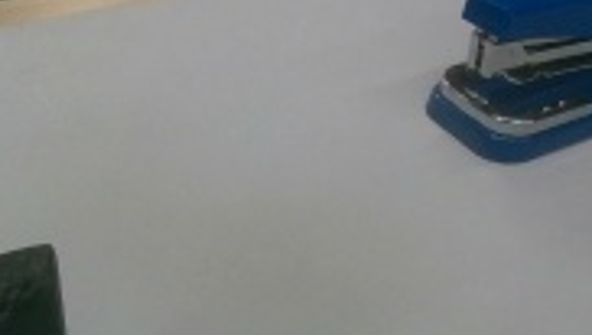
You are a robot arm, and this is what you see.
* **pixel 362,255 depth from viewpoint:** 23.7 cm
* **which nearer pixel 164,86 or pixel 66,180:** pixel 66,180
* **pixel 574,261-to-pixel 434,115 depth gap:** 7.1 cm
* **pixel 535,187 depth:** 26.5 cm
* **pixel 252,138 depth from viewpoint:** 29.6 cm
